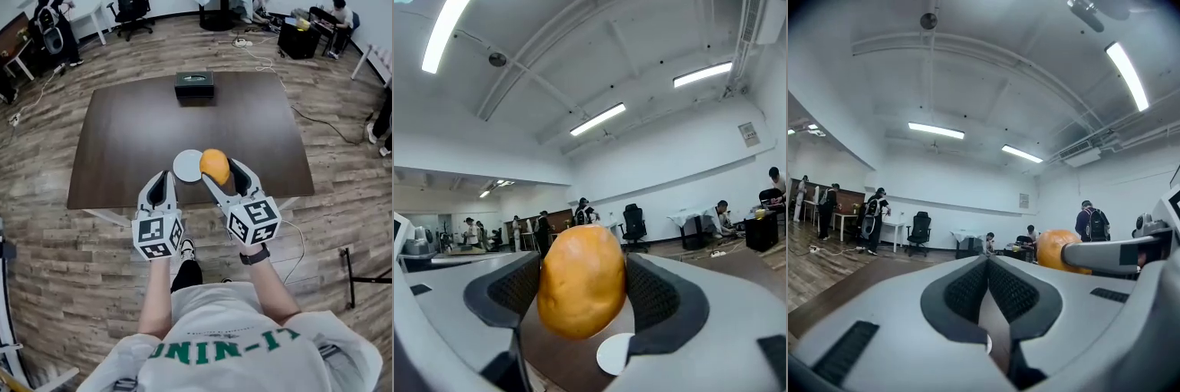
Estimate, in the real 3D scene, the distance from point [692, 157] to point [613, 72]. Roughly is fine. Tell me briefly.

It comes to 2.7 metres.

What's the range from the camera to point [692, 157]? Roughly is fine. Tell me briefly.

About 3.0 metres.

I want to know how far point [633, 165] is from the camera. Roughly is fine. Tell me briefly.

About 3.8 metres.

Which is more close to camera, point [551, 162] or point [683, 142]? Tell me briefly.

The nearer one is point [683, 142].

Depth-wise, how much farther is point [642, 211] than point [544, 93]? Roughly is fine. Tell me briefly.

Something like 1.3 metres.

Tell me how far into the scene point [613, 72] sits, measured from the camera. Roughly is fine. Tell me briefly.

That's 2.1 metres.

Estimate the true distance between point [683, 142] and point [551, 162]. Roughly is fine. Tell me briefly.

Approximately 3.8 metres.

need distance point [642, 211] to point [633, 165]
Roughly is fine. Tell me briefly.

Somewhere around 1.3 metres.

